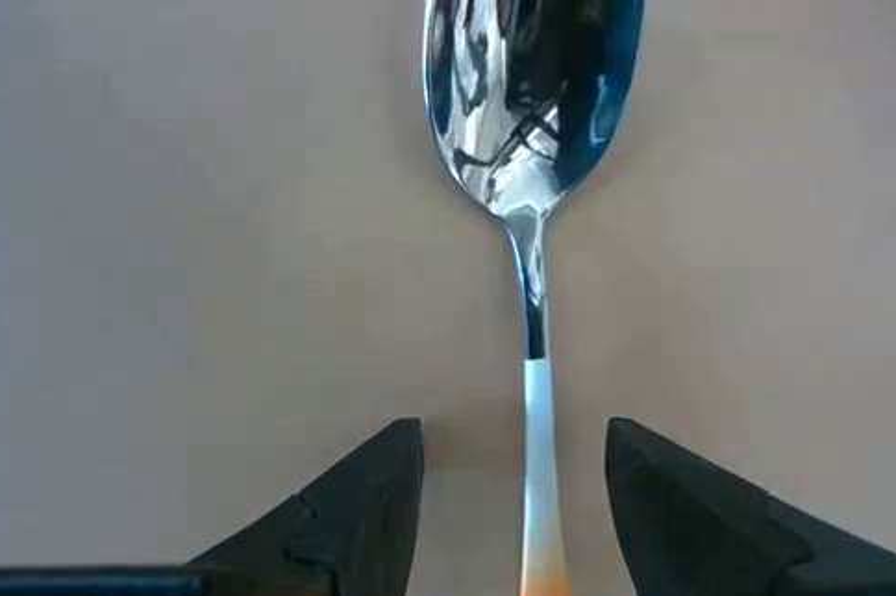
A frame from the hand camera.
In this image, is the spoon at column 530, row 111 less than 4 cm from the tips of the fingers?

No

